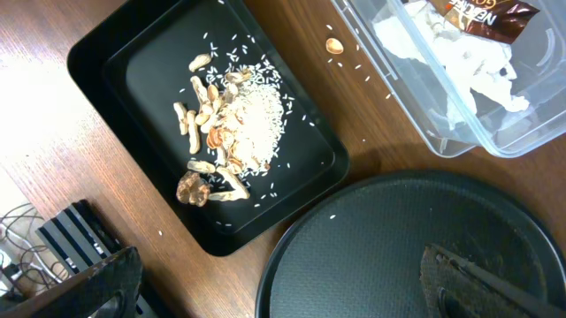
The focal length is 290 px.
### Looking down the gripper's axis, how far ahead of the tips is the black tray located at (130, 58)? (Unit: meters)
0.273 meters.

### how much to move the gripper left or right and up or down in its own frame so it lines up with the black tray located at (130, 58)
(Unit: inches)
6.9 inches to the left, then 1.3 inches up.

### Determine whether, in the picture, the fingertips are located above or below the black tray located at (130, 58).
Below.

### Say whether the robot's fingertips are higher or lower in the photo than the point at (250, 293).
Higher.

